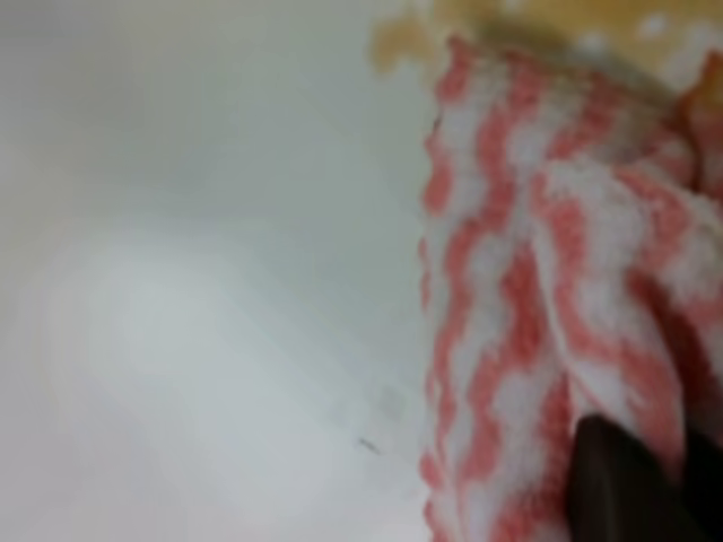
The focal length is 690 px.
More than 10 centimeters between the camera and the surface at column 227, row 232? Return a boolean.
True

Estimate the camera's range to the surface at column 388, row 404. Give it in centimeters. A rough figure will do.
15 centimeters

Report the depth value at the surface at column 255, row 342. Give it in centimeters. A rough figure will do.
16 centimeters

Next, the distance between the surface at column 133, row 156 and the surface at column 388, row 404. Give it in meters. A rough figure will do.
0.08 meters

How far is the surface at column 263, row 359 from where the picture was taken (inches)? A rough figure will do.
6 inches

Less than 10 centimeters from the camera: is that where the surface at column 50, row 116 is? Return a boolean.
False

